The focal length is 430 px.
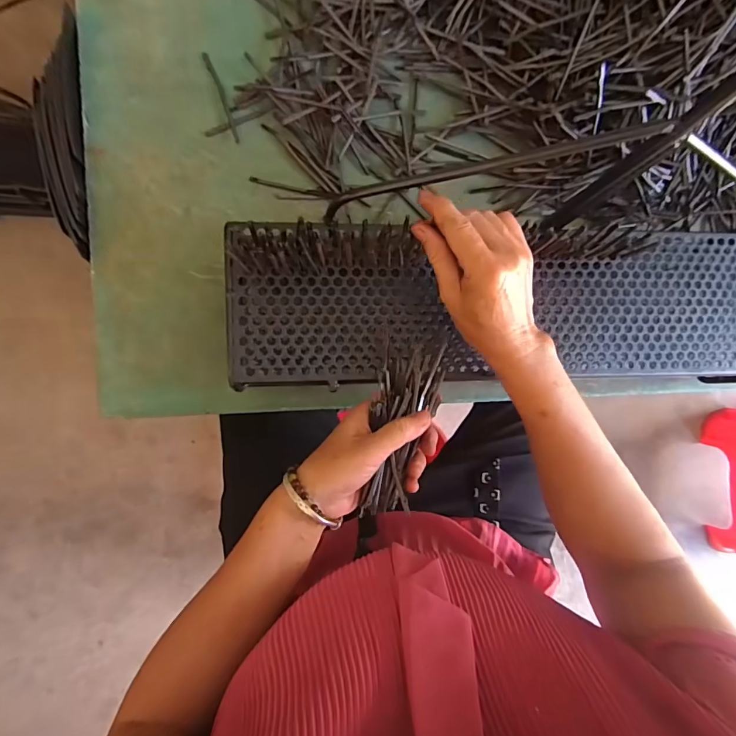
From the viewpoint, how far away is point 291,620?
0.315 meters

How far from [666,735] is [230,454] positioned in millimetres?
485

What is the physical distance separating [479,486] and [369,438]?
0.238 meters

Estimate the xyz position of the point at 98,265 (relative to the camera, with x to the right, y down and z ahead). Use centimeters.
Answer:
(-26.3, -9.9, 44.7)

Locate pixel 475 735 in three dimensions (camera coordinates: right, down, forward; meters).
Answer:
(0.057, 0.194, 0.216)

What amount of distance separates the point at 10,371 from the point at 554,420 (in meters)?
1.162

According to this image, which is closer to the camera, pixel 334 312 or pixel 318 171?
pixel 334 312

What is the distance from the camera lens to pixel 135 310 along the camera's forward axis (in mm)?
446

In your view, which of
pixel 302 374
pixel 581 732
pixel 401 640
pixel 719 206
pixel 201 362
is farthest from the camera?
pixel 719 206

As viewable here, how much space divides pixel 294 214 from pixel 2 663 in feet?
4.187

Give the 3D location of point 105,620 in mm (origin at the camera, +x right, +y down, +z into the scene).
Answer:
(-604, 585, 1002)

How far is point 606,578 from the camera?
33.3 cm

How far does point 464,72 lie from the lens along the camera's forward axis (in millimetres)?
480

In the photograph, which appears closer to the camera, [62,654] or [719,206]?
[719,206]

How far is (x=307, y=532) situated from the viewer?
1.134ft

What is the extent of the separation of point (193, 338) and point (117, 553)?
808 mm

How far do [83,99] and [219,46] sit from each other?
146 millimetres

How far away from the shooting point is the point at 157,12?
1.545 ft

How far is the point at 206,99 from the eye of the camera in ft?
1.546

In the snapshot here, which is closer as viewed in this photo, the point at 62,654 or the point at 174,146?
the point at 174,146

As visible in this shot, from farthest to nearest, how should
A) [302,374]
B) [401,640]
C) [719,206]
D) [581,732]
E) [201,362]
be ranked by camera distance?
[719,206], [201,362], [302,374], [401,640], [581,732]

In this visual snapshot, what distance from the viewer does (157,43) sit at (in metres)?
0.469

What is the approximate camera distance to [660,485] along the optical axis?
120.8 centimetres
